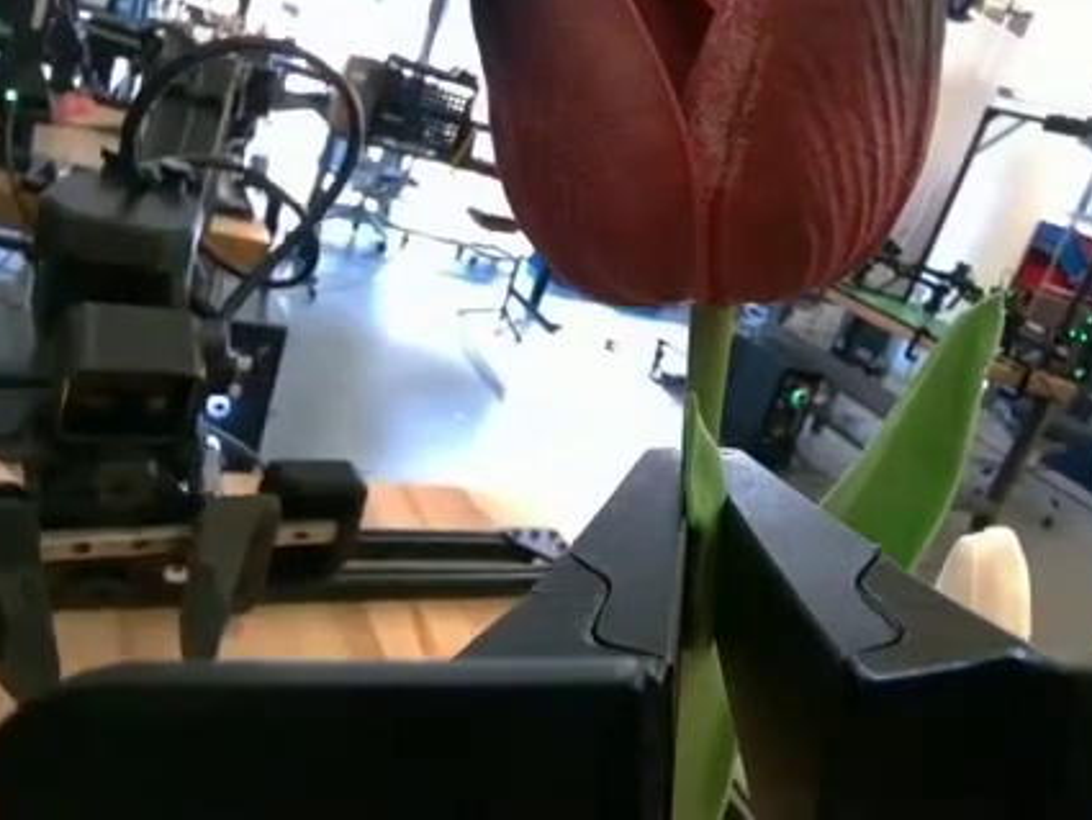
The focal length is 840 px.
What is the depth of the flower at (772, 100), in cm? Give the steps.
Real size ≈ 4.8 cm
Edge pixels: (489, 100), (933, 100)
Size in the image = 933 - 489 = 444 px
Depth = focal length * real size / size in the image = 840 * 4.8 / 444 = 9.1 cm
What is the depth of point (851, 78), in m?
0.09
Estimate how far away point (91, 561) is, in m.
0.32
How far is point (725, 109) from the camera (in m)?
0.09
